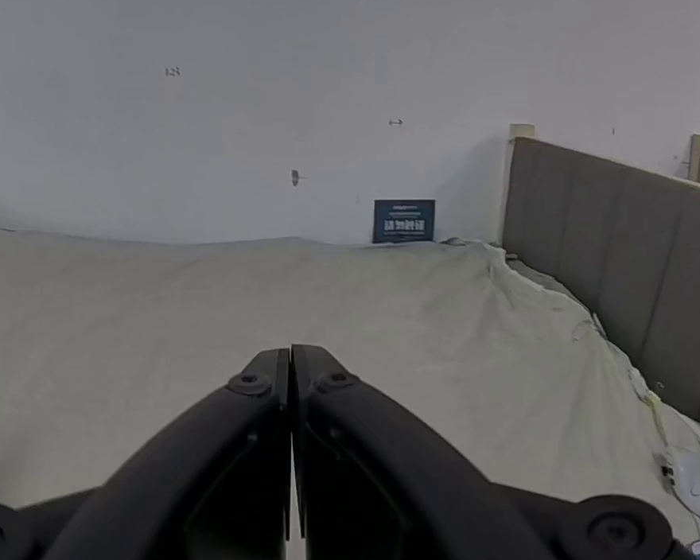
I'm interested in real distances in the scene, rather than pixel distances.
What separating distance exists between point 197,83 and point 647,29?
1.456 m

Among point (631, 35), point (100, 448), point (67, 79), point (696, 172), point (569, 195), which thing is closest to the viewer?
point (100, 448)

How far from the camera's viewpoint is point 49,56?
0.970 m

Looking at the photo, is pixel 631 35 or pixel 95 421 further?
pixel 631 35

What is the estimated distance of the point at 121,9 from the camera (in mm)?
948

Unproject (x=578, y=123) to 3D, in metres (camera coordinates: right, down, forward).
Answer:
(0.726, -0.440, 1.244)

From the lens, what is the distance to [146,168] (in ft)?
3.734

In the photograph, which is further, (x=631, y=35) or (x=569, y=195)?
(x=631, y=35)

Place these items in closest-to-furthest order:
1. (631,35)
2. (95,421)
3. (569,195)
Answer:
(95,421) → (569,195) → (631,35)

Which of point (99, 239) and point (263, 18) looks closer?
point (263, 18)

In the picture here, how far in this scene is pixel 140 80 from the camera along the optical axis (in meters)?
1.040

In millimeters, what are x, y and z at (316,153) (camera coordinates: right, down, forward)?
(-87, -338, 1182)

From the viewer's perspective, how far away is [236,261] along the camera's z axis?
1071mm

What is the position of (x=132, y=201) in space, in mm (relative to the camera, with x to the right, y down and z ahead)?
(-616, -200, 1170)

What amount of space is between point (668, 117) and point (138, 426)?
1732 mm

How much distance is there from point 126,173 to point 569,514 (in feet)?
4.257

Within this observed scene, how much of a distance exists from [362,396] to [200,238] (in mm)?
1233

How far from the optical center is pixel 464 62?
112.8 centimetres

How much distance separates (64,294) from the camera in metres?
0.812

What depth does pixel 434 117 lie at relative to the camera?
3.877 ft

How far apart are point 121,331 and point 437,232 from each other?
2.975 feet

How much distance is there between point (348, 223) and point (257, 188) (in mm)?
272

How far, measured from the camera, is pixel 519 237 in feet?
3.655
